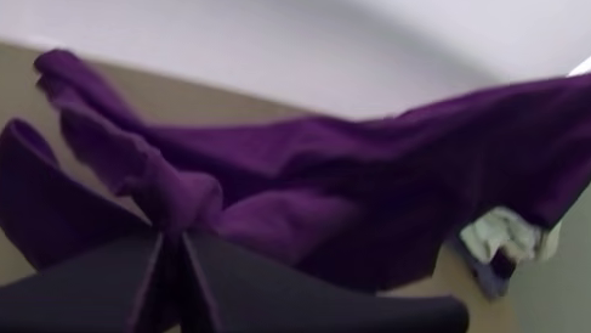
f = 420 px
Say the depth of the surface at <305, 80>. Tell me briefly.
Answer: 72.0 centimetres from the camera.
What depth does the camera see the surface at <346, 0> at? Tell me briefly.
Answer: The camera is 56.2 centimetres from the surface at <346, 0>.
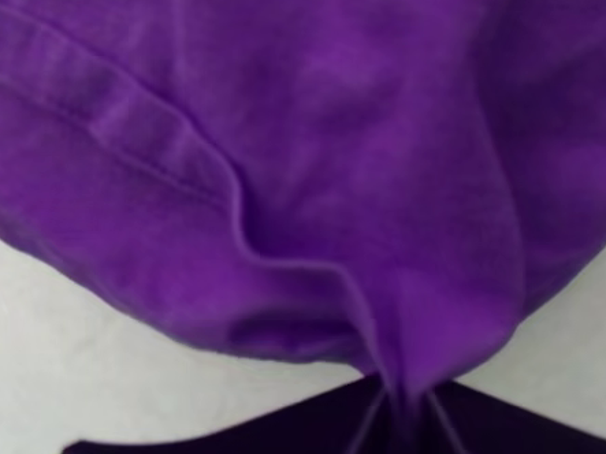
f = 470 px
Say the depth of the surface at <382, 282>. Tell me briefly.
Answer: 10.2 centimetres from the camera.
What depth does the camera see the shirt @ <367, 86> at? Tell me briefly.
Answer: The camera is 9.0 centimetres from the shirt @ <367, 86>.
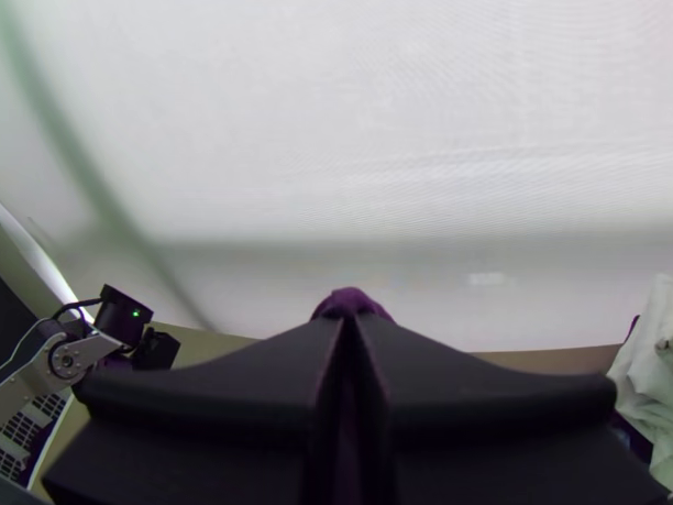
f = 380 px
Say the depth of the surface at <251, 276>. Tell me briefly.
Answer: 63.8 centimetres from the camera.
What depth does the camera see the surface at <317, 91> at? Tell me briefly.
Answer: The camera is 36.8 centimetres from the surface at <317, 91>.
